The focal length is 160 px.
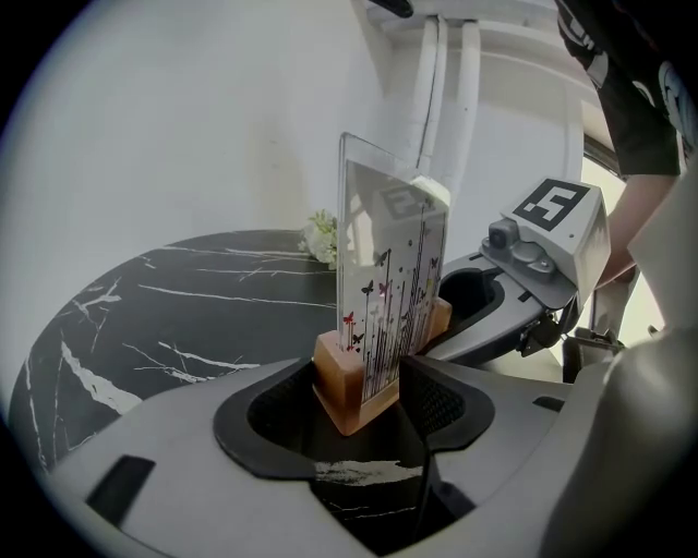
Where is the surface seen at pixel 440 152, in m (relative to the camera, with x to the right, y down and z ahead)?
(0.353, -0.503, 0.516)

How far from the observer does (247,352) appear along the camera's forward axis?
11.6 centimetres

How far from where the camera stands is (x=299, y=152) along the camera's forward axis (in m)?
0.491

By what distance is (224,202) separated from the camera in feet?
1.226

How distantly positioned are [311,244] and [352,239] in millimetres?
232

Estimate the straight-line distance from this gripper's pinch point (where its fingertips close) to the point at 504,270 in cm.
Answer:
13.5

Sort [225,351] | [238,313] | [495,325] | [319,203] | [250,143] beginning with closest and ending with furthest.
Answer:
1. [495,325]
2. [225,351]
3. [238,313]
4. [250,143]
5. [319,203]

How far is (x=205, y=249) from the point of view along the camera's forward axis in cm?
28.4

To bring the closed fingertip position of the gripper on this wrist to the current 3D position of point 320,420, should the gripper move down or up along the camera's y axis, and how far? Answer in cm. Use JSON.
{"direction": "down", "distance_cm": 4.3}

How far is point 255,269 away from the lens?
0.799 feet

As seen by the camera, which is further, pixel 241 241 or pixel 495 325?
pixel 241 241

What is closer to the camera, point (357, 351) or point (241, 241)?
point (357, 351)

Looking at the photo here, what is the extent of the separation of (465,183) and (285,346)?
818mm

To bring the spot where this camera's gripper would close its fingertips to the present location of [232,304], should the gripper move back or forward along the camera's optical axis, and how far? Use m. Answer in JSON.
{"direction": "forward", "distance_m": 0.053}

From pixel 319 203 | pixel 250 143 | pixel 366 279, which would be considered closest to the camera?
pixel 366 279

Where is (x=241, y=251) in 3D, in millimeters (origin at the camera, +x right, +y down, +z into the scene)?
(-226, -55, 301)

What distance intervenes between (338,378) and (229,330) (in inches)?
5.05

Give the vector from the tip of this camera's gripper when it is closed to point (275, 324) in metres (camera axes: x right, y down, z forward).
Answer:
(-0.084, -0.007, 0.042)

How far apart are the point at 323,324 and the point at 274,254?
0.216 meters

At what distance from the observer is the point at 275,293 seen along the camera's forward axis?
7.76 inches

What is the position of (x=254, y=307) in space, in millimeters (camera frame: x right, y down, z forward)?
(-108, 34, 166)

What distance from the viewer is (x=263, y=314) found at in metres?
0.161

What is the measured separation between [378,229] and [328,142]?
0.748 metres

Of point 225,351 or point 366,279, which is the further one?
point 225,351

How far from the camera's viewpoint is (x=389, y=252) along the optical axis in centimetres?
6.8

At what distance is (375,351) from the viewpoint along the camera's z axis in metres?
0.077

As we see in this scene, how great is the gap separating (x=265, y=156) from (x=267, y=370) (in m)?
0.590
